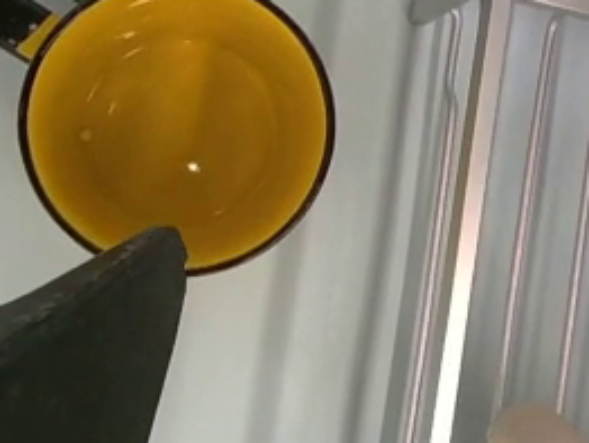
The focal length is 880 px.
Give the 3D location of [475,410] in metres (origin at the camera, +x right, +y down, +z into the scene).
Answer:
(0.074, 0.077, 0.358)

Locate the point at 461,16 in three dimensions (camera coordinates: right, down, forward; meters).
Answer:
(0.068, -0.083, 0.348)

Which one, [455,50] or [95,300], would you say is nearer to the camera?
[95,300]

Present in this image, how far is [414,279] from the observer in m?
0.353

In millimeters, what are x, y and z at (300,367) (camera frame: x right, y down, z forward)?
(3, 55, 348)

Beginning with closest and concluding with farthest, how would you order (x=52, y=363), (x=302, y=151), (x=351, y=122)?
(x=52, y=363) < (x=302, y=151) < (x=351, y=122)

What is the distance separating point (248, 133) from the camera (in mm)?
335

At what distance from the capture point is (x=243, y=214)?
0.310m

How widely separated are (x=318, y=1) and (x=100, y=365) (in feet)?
0.809

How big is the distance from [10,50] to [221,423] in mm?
157

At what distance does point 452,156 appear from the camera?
1.157ft

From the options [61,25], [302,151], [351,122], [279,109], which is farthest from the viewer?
[351,122]

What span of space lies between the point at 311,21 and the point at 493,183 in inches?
3.89

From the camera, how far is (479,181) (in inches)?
10.31

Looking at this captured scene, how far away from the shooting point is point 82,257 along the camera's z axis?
335 millimetres

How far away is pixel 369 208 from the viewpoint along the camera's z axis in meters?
0.349

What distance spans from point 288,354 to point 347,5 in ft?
0.451

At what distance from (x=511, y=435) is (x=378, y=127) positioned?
13.4 centimetres

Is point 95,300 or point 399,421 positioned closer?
point 95,300

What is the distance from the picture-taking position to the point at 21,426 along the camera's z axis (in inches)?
3.99

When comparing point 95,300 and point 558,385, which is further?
point 558,385

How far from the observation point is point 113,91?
1.067 ft

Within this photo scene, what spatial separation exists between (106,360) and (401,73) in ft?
0.812
